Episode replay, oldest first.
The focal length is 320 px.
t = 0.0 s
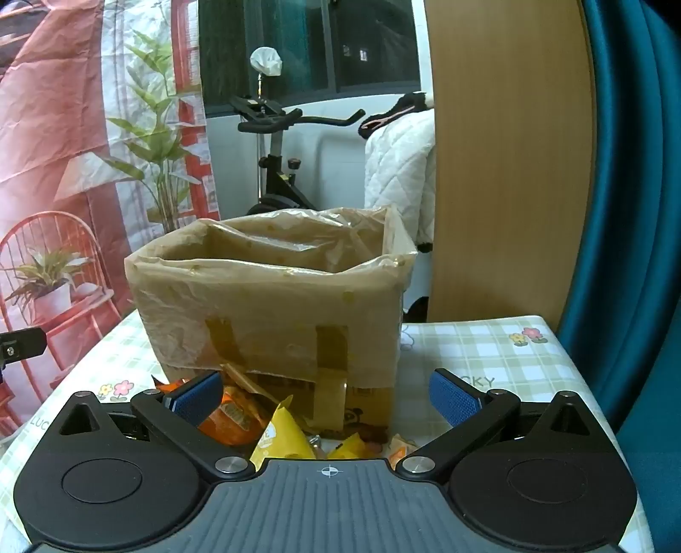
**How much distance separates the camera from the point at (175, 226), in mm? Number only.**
1061

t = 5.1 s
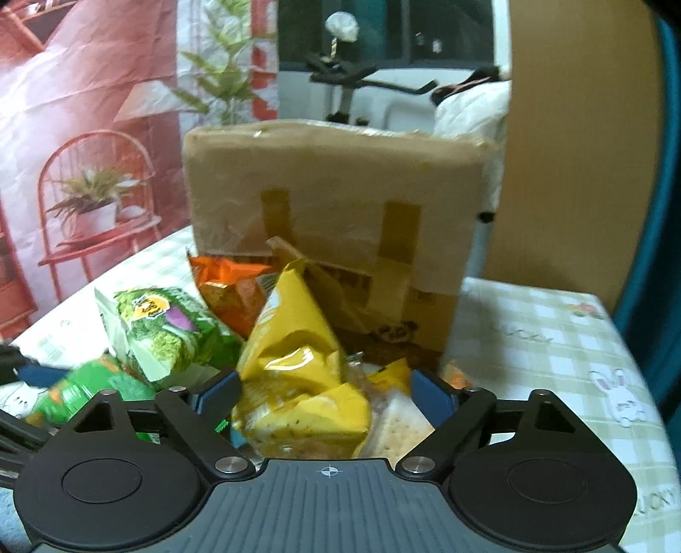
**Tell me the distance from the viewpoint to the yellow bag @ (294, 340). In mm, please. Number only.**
138

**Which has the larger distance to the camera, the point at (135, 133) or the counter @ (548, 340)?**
point at (135, 133)

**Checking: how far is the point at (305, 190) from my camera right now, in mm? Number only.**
255

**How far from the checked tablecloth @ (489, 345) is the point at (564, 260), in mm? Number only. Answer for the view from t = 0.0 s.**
248

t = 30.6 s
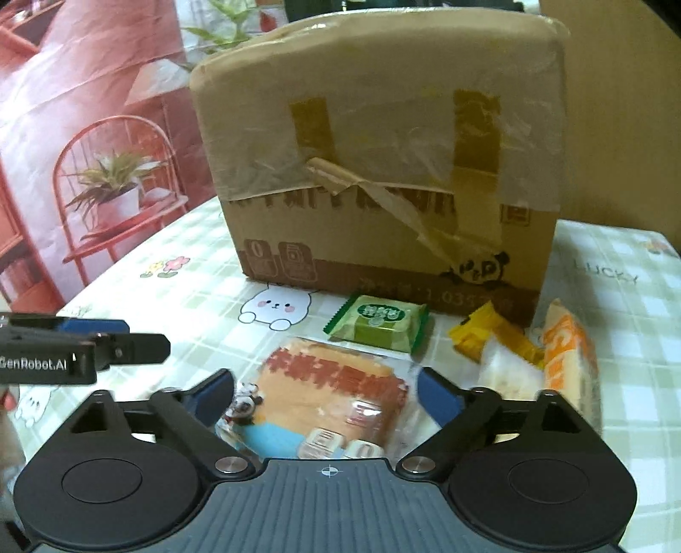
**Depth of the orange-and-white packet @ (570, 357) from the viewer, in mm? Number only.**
138

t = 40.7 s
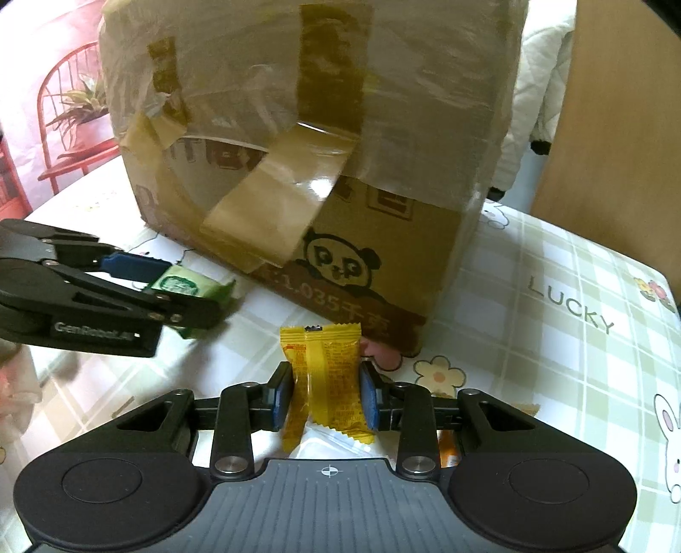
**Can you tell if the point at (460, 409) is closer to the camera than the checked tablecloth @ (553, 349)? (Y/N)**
Y

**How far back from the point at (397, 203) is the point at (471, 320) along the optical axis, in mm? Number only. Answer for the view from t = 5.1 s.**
160

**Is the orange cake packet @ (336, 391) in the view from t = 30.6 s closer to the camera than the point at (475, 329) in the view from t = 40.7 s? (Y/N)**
Y

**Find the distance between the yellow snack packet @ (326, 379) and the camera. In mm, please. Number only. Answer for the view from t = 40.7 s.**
130

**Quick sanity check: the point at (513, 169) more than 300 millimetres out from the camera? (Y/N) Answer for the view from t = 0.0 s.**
Y

